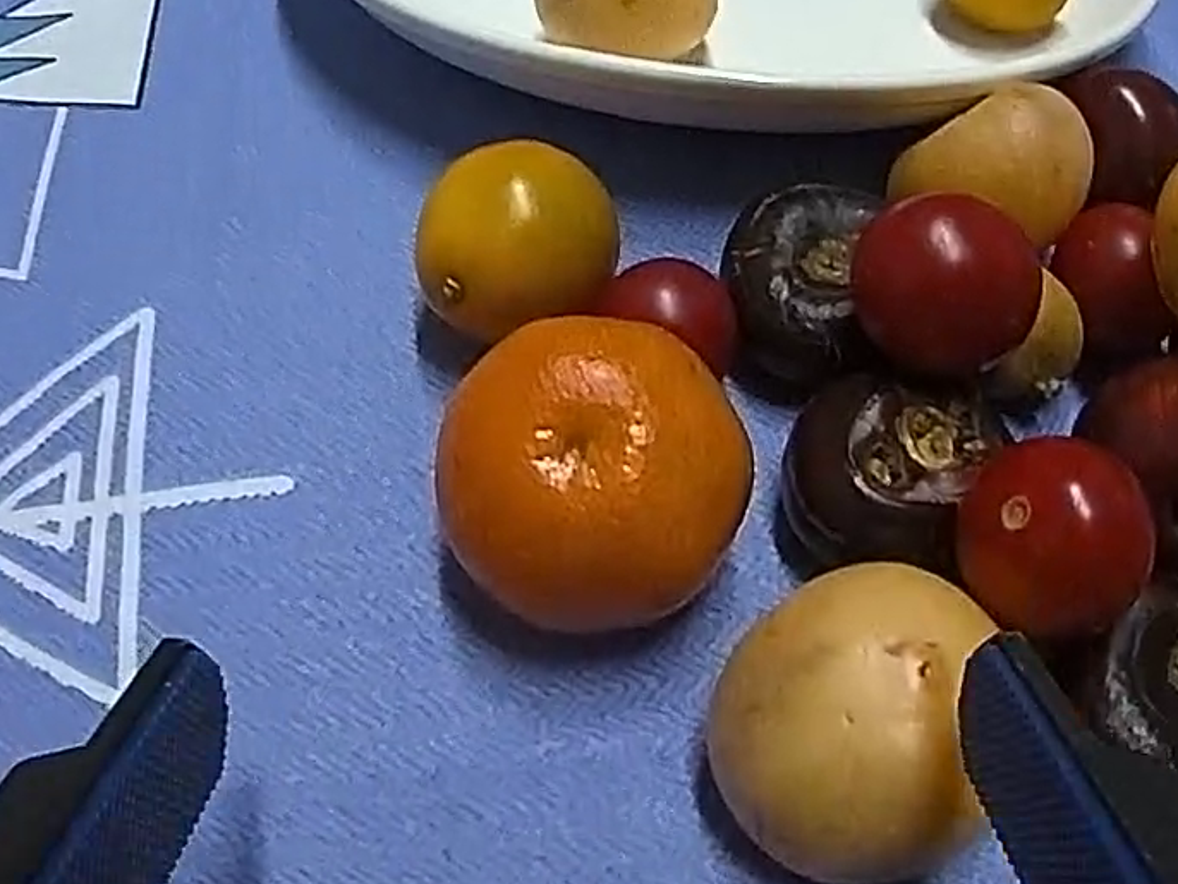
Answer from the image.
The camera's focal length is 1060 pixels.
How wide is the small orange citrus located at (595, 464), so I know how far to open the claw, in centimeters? 4.6 cm, roughly.
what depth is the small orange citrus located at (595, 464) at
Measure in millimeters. Around 144 mm.
